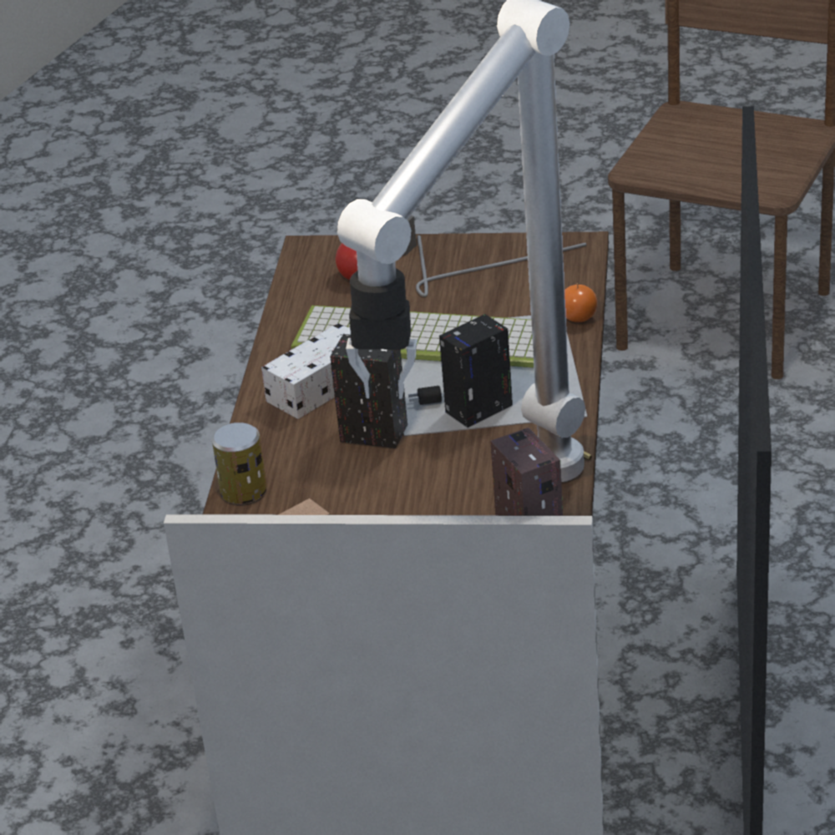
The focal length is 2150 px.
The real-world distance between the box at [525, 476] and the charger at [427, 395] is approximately 0.5 m.
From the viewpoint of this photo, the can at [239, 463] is 3.3 m away.
